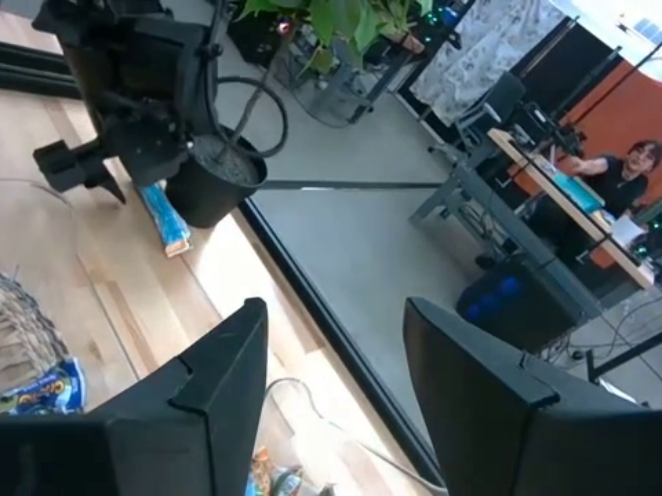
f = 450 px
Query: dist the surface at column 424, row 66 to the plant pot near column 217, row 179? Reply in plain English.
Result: ~16.9 ft
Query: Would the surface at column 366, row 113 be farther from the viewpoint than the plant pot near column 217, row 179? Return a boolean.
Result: true
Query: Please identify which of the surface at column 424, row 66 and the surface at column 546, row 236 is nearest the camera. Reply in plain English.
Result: Closer: the surface at column 546, row 236
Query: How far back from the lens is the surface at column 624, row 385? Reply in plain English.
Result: The surface at column 624, row 385 sits about 9.5 ft away.
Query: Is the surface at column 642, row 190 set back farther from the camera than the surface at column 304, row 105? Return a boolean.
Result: false
